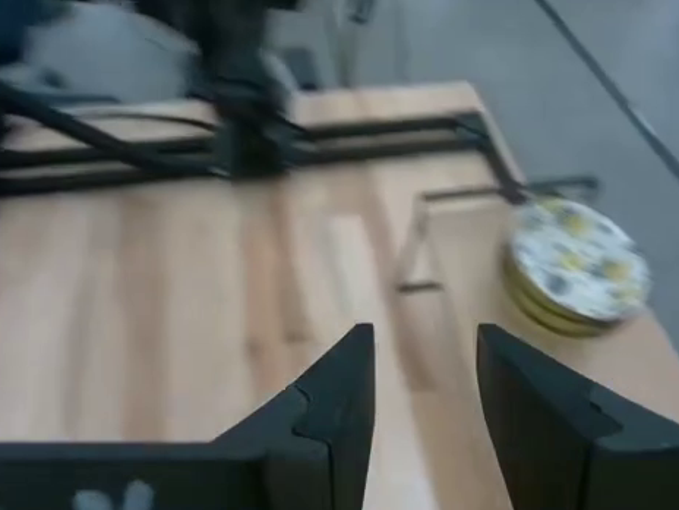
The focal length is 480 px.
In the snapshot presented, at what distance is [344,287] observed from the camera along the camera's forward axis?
0.62 metres

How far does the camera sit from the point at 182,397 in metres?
0.54

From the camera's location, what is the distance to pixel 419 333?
584 millimetres

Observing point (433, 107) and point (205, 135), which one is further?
point (433, 107)

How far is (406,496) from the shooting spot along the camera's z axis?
476 millimetres

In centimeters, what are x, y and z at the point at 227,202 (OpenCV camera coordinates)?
(-15.9, -7.5, 70.3)

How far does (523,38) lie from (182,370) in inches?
107.61

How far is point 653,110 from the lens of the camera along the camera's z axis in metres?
2.24

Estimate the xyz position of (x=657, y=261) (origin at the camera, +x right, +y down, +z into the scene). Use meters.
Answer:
(1.225, 0.025, 1.718)

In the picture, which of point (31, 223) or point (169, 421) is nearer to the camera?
point (169, 421)

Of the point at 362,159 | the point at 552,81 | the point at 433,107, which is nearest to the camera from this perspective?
the point at 362,159

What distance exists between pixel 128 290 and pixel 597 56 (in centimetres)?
278.7

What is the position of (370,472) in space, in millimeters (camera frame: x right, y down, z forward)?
(34, 225, 490)

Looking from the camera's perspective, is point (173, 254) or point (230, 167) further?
point (230, 167)

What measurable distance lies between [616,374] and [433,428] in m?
0.20

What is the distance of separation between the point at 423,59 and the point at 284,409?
8.696 feet

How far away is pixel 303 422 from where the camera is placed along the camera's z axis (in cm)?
6.4

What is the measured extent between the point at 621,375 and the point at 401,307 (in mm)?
270

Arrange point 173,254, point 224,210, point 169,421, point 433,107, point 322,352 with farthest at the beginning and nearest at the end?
point 433,107 > point 224,210 > point 173,254 > point 322,352 > point 169,421

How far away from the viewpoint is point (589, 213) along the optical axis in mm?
410

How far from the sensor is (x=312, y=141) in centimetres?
76.4

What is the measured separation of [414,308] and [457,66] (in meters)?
2.16

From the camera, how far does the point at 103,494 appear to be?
0.04 metres
